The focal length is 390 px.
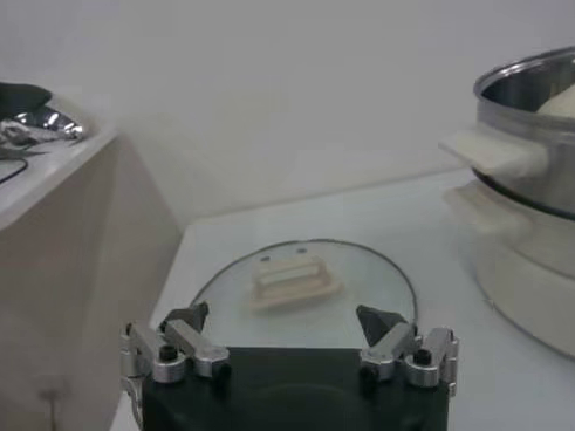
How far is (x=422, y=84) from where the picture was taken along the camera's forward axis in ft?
2.125

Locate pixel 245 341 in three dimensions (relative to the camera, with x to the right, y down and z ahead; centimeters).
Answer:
(-4.9, 14.5, 44.2)

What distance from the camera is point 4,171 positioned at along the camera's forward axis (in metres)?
0.503

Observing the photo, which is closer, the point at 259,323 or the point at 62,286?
the point at 259,323

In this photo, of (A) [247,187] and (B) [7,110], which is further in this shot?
(A) [247,187]

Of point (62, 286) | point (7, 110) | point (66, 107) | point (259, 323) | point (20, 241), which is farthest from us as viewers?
point (62, 286)

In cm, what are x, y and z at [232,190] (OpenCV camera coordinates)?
(-10.5, -4.7, 72.3)

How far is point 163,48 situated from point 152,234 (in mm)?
350

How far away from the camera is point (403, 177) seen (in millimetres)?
717

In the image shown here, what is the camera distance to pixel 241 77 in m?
0.633

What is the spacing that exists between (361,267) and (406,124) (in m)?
0.295

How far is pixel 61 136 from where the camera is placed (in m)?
0.592

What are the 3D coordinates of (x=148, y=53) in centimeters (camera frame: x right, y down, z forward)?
(-22.6, -26.2, 61.1)

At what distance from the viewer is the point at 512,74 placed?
41.6 cm

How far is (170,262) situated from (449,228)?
0.535 meters

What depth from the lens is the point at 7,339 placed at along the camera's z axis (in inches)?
34.65

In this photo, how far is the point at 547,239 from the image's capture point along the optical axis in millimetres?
317

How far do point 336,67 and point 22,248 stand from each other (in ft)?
2.350

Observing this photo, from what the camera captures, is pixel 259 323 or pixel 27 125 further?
pixel 27 125

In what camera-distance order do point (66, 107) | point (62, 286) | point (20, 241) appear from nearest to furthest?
point (66, 107) → point (20, 241) → point (62, 286)

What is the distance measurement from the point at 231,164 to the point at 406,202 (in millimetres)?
313

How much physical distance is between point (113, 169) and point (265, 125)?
29.5 centimetres

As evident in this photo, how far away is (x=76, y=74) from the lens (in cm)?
62.1
